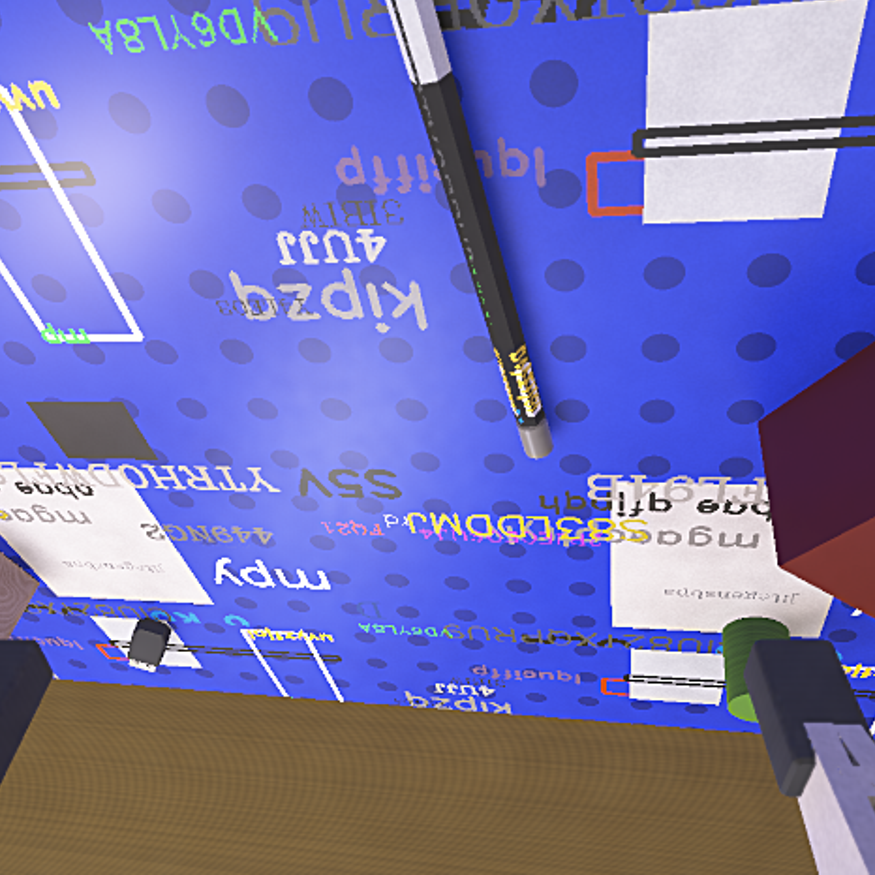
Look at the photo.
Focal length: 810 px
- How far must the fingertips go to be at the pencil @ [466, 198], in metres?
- roughly 0.097 metres
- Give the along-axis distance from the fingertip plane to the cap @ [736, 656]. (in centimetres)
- roughly 10.5 centimetres
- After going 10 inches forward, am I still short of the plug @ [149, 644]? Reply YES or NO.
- NO
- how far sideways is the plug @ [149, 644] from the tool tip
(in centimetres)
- left by 12.7 centimetres
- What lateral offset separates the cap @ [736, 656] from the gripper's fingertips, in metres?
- right by 0.100 metres
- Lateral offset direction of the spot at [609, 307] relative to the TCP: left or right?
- right
